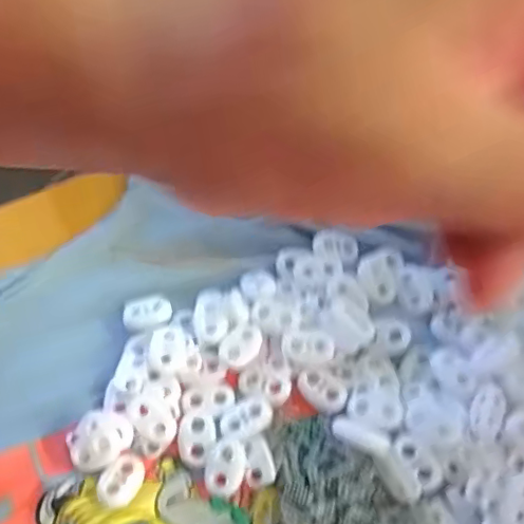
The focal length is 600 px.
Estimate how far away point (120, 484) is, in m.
0.23
